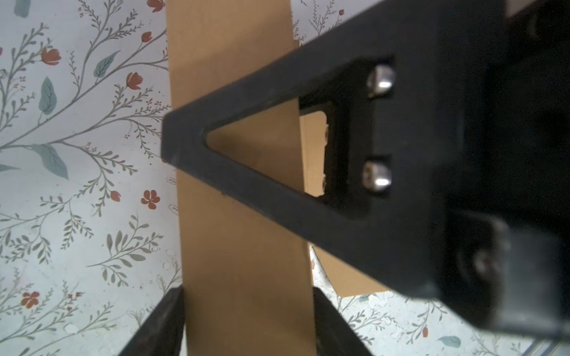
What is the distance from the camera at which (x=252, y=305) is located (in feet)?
0.271

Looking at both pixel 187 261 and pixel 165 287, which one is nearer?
pixel 187 261

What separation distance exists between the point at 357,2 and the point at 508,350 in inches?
15.68

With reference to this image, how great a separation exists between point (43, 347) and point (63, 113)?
7.43 inches

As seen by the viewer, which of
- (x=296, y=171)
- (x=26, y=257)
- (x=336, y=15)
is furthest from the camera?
(x=336, y=15)

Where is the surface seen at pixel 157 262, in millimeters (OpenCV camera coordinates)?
(-116, 71, 202)

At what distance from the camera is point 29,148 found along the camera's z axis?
0.168 meters

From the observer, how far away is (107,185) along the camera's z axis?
0.188m

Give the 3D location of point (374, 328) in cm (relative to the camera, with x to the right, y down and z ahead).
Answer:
(8.9, 14.5, 27.0)

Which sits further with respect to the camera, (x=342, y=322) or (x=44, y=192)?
(x=44, y=192)

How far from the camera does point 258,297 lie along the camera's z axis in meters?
0.082

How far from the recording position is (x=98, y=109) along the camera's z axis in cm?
18.3

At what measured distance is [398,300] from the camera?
277 mm

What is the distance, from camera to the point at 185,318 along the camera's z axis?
0.087 m

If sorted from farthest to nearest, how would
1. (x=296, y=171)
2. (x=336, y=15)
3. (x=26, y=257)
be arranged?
(x=336, y=15) → (x=26, y=257) → (x=296, y=171)

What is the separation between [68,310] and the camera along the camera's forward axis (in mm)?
182

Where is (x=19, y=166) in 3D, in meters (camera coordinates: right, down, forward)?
(-0.224, -0.009, 0.166)

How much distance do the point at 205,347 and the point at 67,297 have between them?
18.9cm

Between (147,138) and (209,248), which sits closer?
(209,248)

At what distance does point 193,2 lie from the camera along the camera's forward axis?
8.4cm

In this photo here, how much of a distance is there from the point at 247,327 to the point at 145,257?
0.163 metres

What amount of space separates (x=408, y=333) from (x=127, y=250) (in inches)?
11.62

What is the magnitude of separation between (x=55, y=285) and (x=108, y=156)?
0.368 feet
